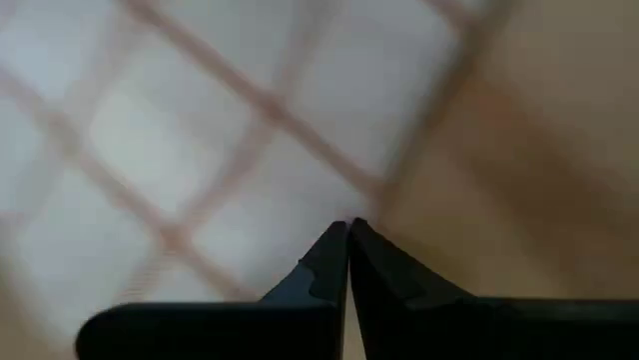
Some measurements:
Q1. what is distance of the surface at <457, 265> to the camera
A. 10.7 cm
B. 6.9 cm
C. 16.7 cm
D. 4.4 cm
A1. A. 10.7 cm

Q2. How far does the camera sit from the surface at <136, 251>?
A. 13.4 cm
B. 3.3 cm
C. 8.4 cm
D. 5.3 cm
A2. A. 13.4 cm

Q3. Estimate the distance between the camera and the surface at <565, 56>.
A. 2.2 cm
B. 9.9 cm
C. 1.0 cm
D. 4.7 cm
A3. B. 9.9 cm

